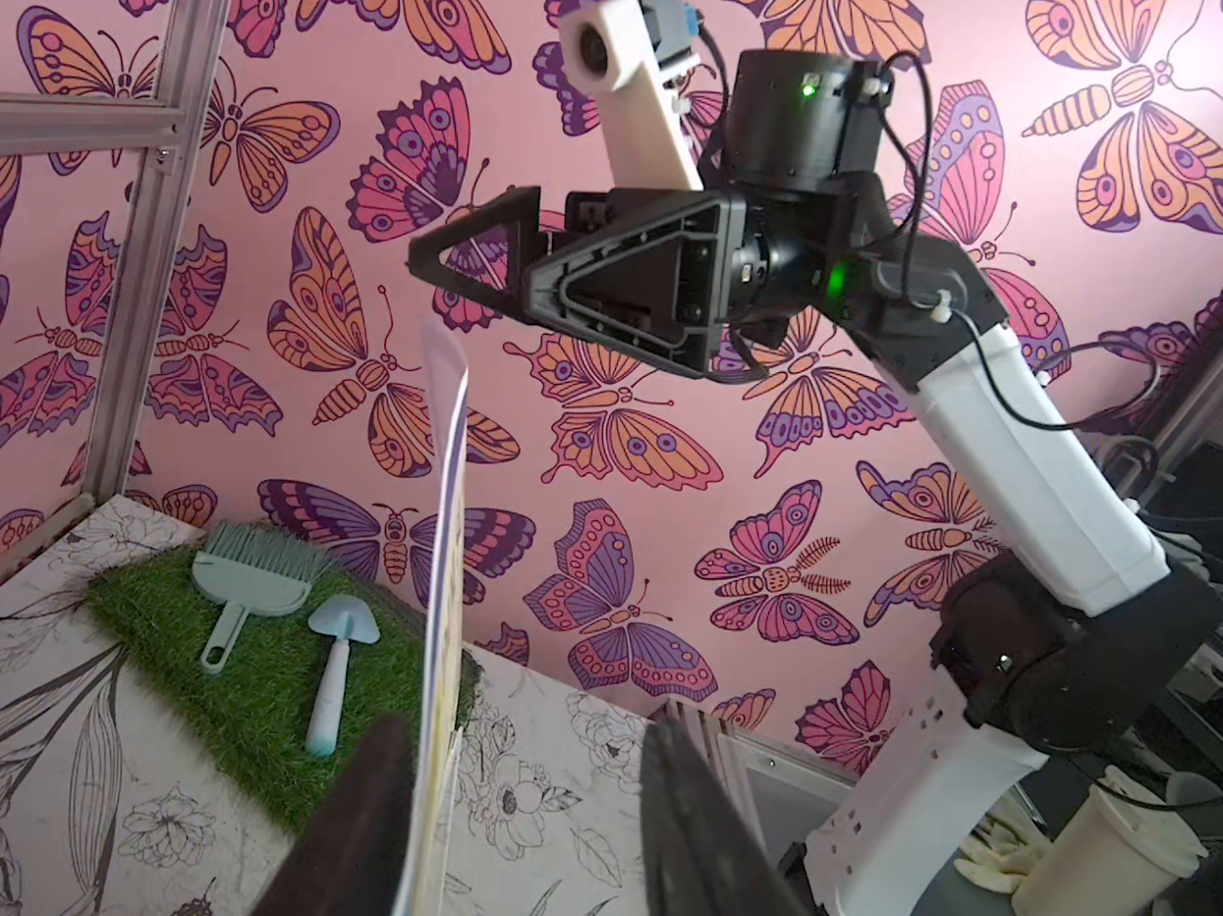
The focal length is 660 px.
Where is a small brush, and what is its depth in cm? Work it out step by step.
Location: (258, 570)
Edge pixels: (194, 561), (273, 616)
Span in pixels = √((273 - 194)² + (616 - 561)²) = 96 px
Physical span ≈ 9.8 cm
Distance = focal length · physical span / span in pixels = 660 · 9.8 / 96 = 67.4 cm
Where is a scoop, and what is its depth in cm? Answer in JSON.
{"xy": [343, 619], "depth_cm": 68.0}
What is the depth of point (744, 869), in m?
0.068
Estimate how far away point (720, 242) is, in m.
0.249
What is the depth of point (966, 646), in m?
0.415
